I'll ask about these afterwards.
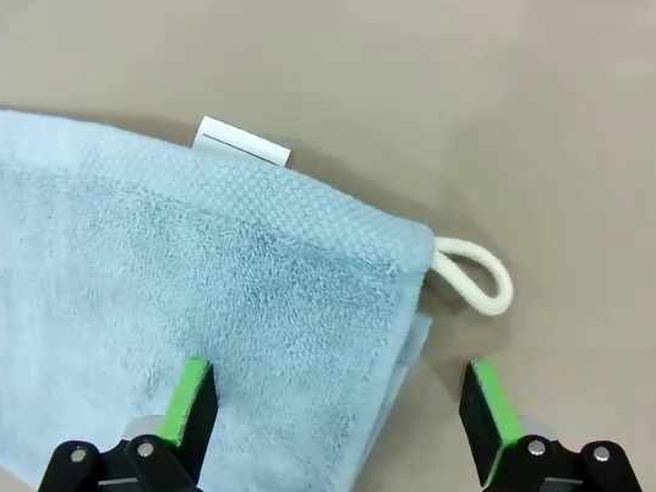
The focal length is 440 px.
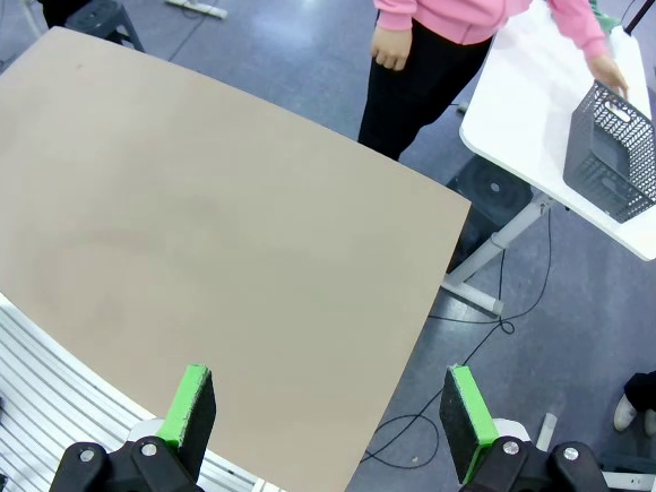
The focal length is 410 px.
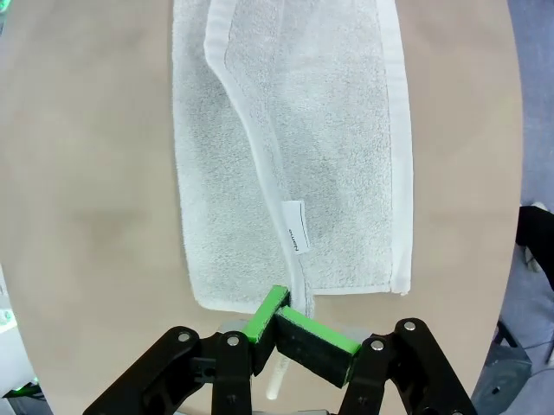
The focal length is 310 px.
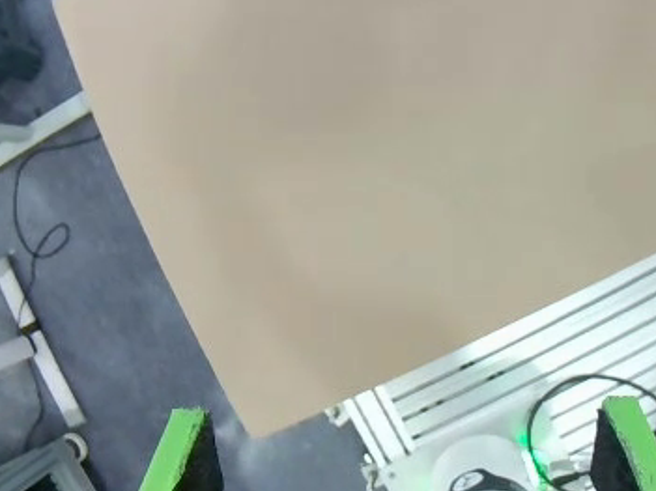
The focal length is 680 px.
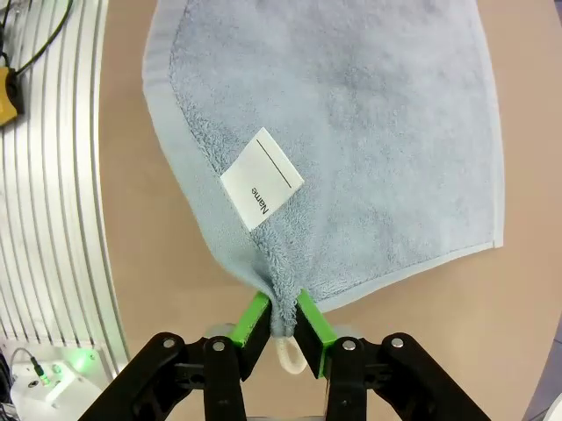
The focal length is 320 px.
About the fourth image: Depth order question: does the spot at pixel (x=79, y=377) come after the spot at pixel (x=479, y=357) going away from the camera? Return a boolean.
True
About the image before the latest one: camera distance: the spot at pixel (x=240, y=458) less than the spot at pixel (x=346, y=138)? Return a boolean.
False
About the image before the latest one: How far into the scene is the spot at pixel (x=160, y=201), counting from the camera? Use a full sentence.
In camera coordinates, the spot at pixel (x=160, y=201) has a depth of 773 millimetres.
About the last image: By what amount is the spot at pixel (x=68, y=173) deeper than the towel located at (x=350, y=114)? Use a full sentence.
The distance from the camera to the spot at pixel (x=68, y=173) minus the distance to the towel located at (x=350, y=114) comes out to 110 millimetres.
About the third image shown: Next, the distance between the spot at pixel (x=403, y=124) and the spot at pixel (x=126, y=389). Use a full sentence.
The Euclidean distance from the spot at pixel (x=403, y=124) to the spot at pixel (x=126, y=389) measures 243 millimetres.
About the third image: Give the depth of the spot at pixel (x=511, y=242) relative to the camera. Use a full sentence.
The distance from the camera to the spot at pixel (x=511, y=242) is 233 millimetres.
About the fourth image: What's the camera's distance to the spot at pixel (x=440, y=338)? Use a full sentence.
From the lens, the spot at pixel (x=440, y=338) is about 732 millimetres away.
